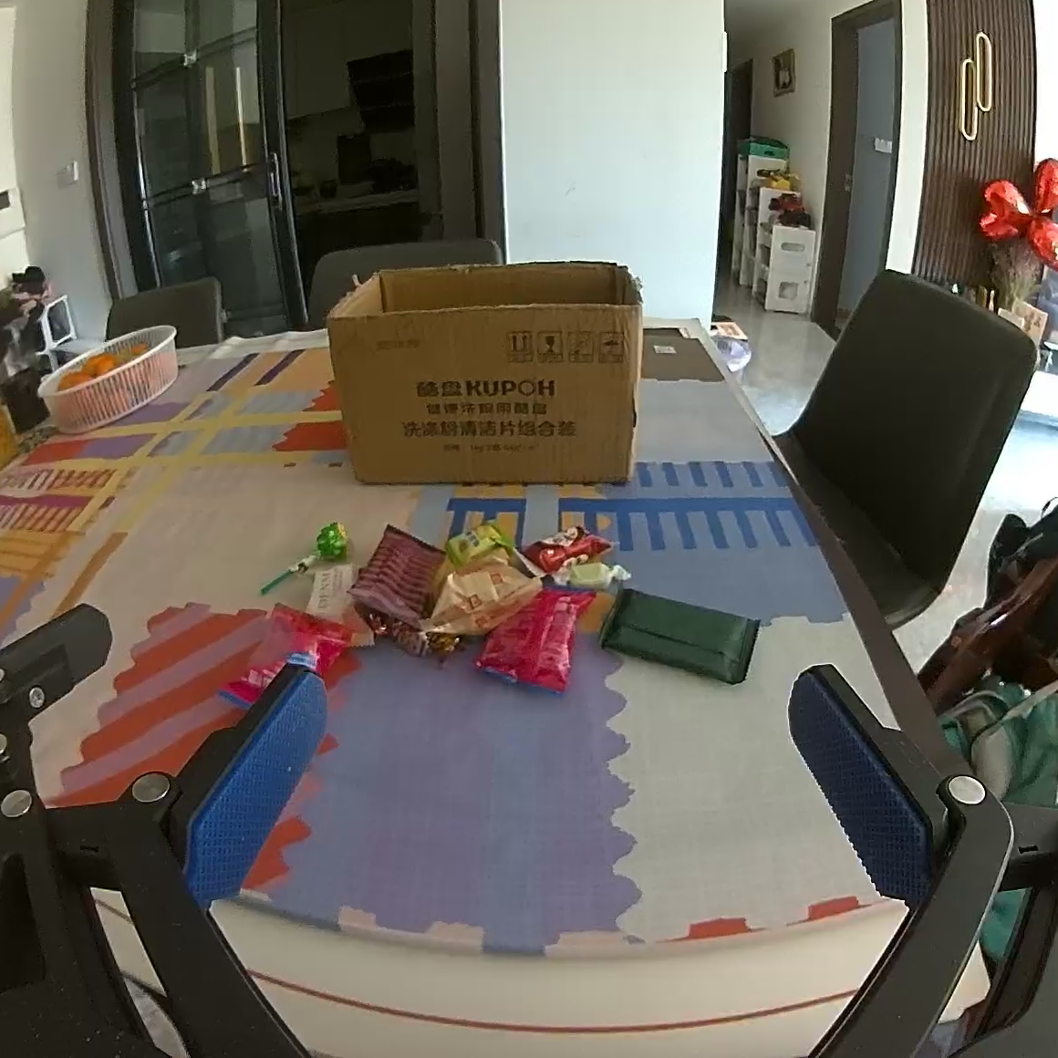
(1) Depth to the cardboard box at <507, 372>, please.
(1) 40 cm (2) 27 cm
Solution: 1
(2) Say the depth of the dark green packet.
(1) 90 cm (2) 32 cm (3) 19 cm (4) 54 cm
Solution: 2
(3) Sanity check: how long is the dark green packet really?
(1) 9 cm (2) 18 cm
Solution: 1
